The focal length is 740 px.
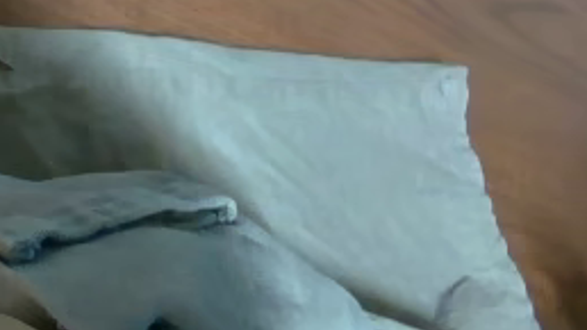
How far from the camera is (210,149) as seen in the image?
0.47 metres

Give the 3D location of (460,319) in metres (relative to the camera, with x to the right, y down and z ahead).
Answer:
(0.108, 0.104, 0.550)

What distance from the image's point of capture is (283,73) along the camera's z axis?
1.700 feet

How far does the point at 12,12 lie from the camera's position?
0.41 metres

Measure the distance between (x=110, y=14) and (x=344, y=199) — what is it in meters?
0.20

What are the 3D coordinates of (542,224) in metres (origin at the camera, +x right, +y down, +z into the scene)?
(0.188, 0.044, 0.639)

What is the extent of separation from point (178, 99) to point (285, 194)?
0.312ft

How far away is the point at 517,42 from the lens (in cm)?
68.6

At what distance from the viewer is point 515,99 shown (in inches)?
26.05

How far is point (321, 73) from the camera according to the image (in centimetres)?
53.9

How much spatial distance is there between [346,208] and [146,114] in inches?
6.16

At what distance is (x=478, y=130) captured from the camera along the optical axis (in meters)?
0.62

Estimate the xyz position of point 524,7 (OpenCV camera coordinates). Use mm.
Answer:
(199, -141, 704)

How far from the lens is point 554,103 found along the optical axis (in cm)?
69.1

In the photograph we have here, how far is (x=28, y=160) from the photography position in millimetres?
397

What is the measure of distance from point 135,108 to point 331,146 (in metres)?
0.15
